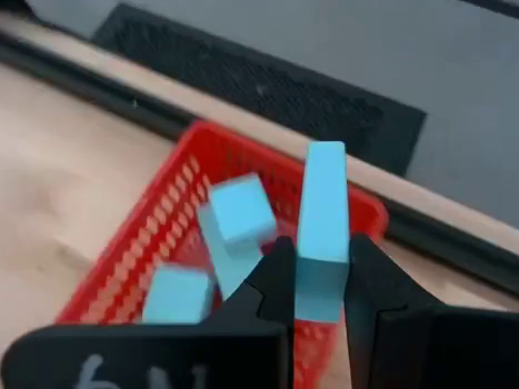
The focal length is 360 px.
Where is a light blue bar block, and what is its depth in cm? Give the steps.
Position in the image: (179, 299)
Edge pixels: (148, 295), (211, 295)
Span in the image = 211 - 148 = 63 px
Real span: about 3.3 cm
Depth = focal length * real span / span in the image = 360 * 3.3 / 63 = 18.9 cm
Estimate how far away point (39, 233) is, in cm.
22.9
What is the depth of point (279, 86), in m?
0.866
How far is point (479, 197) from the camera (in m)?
1.146
